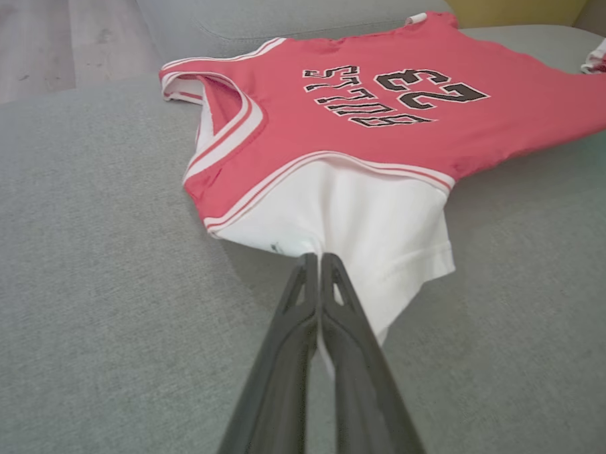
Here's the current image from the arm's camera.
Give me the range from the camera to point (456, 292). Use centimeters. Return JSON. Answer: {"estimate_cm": 20.0}
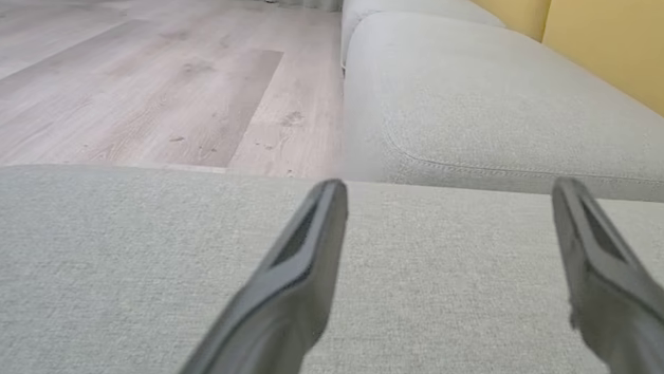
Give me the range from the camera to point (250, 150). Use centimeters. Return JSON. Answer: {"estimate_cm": 136.8}
